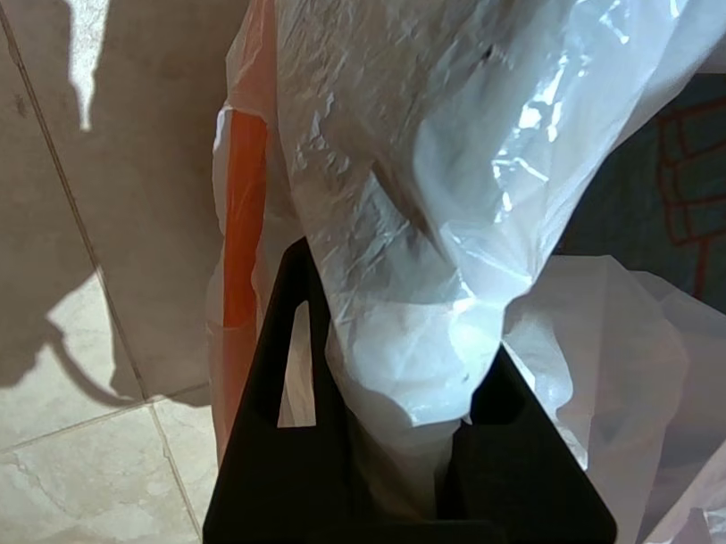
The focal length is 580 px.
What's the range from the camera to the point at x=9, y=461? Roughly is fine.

That's 342 mm.

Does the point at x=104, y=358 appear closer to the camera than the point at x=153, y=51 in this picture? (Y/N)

N

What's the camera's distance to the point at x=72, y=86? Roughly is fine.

Depth: 287 mm.

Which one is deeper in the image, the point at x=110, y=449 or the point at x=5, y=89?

The point at x=110, y=449 sits farther back.

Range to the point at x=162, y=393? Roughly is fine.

Roughly 367 mm.

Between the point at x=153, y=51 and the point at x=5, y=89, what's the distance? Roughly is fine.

I'd say 76 mm.

